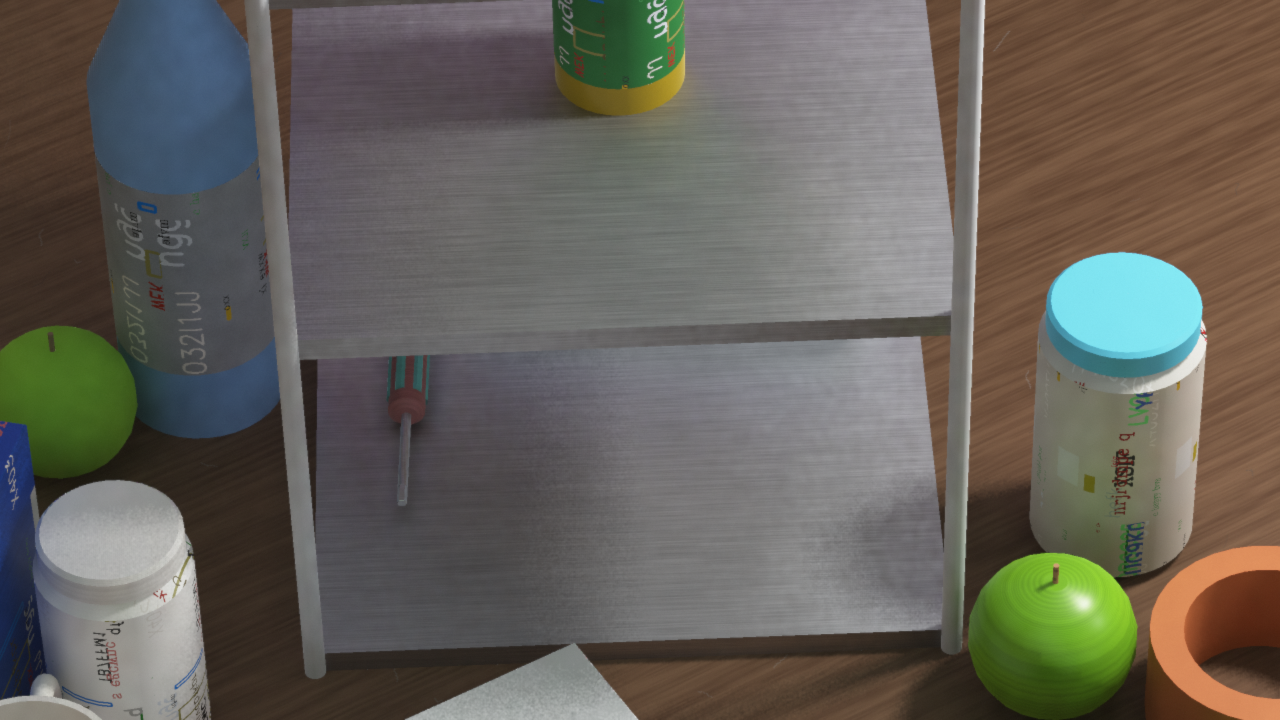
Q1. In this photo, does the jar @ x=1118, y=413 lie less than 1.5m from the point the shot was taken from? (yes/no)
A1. No.

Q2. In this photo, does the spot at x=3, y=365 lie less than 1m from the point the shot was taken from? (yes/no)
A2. No.

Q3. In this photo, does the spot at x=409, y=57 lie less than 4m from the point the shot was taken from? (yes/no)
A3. Yes.

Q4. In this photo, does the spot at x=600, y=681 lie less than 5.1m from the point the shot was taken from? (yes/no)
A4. Yes.

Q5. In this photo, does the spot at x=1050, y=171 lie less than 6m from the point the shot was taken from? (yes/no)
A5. Yes.

